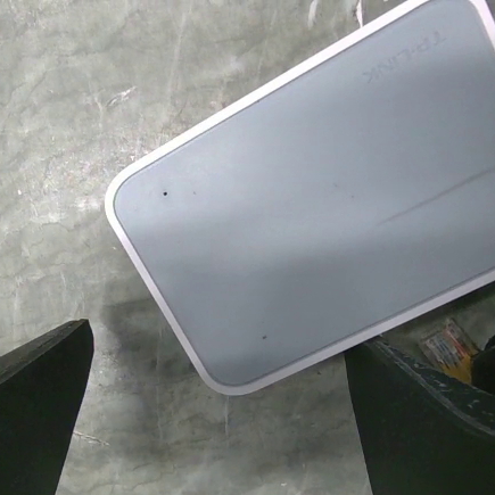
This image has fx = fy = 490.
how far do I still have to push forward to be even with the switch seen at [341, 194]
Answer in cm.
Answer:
1.1
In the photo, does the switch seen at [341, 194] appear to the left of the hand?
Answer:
No
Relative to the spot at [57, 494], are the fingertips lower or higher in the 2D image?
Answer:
Higher
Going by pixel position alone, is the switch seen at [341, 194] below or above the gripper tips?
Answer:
Above
